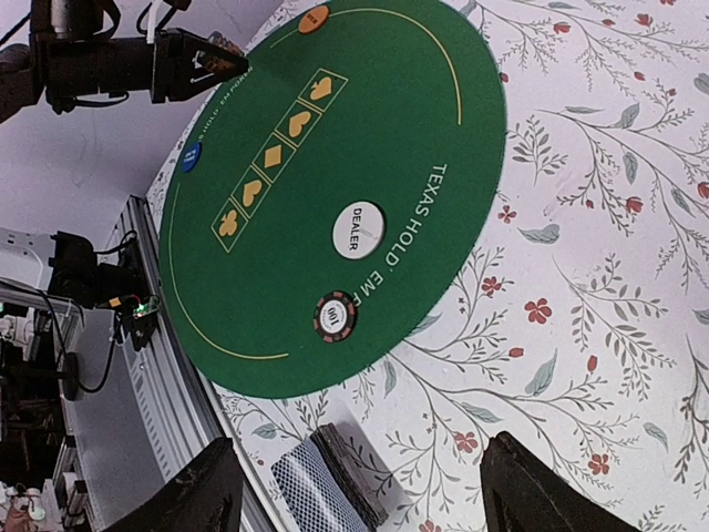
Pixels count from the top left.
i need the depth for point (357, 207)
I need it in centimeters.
Maybe 30.7cm.

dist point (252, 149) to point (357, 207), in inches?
Best guess: 7.4in.

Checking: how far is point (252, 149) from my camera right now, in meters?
The depth is 0.418m.

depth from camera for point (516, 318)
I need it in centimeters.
Estimated at 22.2cm.

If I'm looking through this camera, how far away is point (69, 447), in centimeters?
Somewhere near 60.4cm.

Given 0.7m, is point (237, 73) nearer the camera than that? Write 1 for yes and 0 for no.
1

